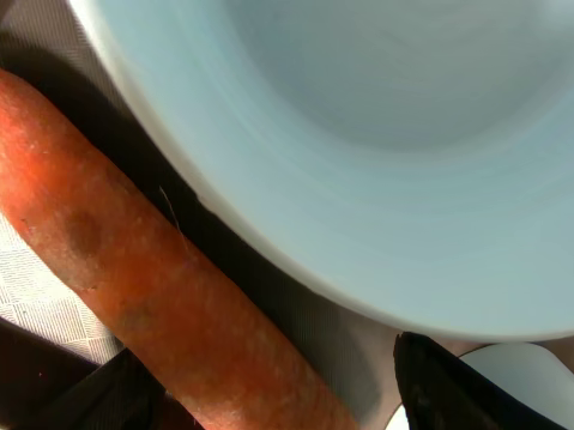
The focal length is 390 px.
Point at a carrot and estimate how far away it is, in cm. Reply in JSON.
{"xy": [173, 307], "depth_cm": 7.5}
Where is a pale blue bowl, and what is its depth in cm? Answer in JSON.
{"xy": [412, 138], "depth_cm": 8.8}
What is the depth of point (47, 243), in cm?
6.6
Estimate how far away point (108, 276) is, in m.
0.07
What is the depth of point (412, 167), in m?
0.09
